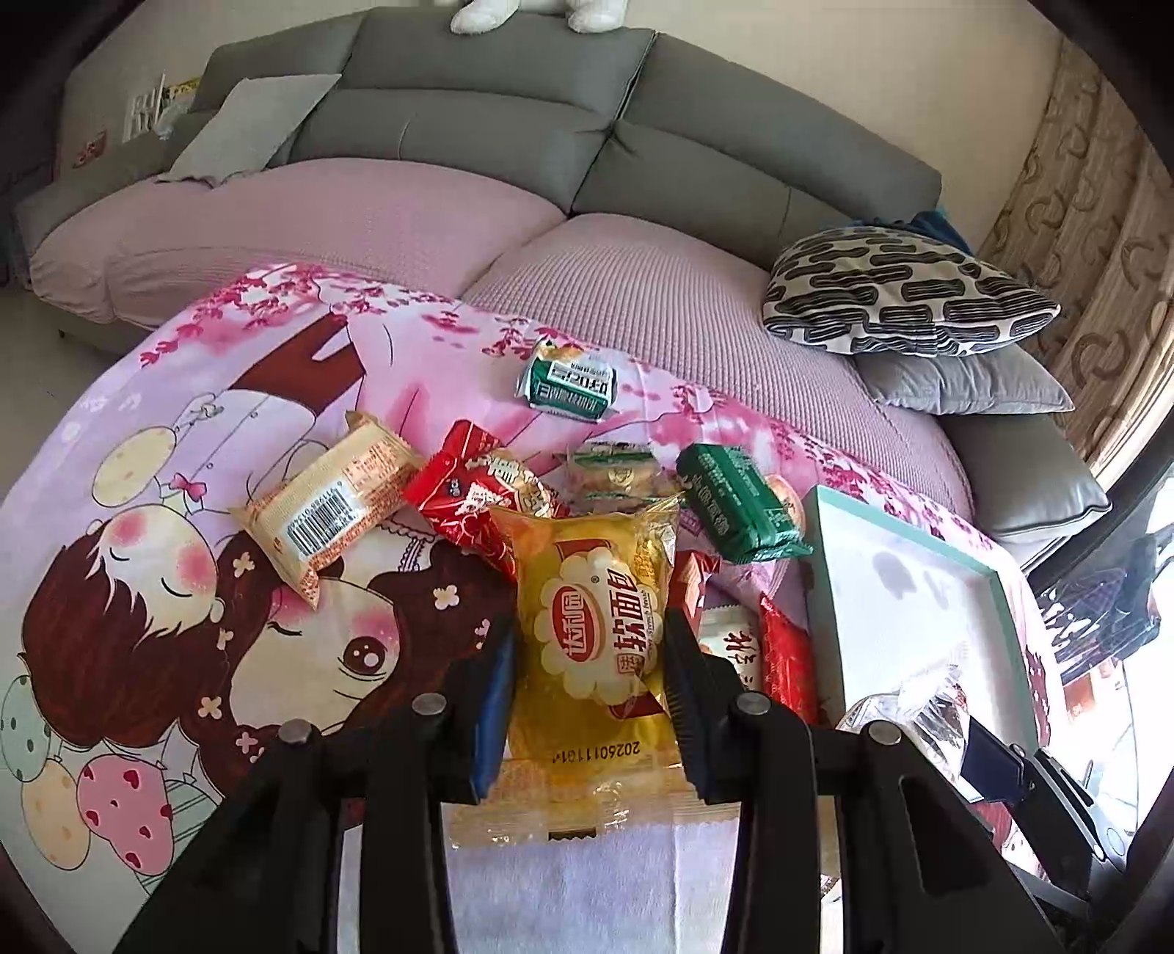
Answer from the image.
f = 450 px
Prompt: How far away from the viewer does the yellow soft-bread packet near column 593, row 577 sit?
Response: About 11.5 cm

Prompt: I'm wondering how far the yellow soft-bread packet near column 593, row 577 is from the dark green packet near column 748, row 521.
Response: About 12.9 cm

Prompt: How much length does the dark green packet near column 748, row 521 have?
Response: About 7.5 cm

